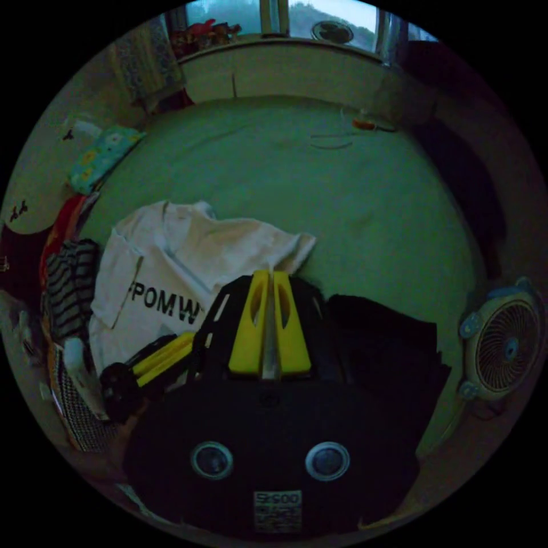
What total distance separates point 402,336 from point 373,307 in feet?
0.222

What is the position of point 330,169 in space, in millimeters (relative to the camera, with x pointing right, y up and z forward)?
(147, 288, 357)

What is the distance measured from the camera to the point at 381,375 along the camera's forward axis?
6.32 inches

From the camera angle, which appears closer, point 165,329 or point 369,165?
point 165,329

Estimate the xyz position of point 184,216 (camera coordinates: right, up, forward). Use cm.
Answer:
(-20.7, 14.0, 31.3)

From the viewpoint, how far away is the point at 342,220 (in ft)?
1.005

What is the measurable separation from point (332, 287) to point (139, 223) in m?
0.508

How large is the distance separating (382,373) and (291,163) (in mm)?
489

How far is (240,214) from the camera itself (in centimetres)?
31.9

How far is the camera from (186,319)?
10.19 inches

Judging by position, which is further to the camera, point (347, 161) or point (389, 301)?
point (347, 161)

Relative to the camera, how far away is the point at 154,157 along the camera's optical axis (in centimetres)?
43.9

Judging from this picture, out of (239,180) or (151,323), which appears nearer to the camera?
(151,323)

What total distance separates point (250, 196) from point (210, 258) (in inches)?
6.73

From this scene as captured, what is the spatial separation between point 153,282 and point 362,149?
28.47 inches

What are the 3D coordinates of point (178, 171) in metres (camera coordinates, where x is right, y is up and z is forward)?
(-0.308, 0.337, 0.387)

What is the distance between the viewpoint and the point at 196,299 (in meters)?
0.263

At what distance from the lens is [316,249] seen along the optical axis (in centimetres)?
28.9

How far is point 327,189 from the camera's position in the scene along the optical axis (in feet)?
1.096

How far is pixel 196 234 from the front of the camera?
287 millimetres

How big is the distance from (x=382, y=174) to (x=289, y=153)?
284mm
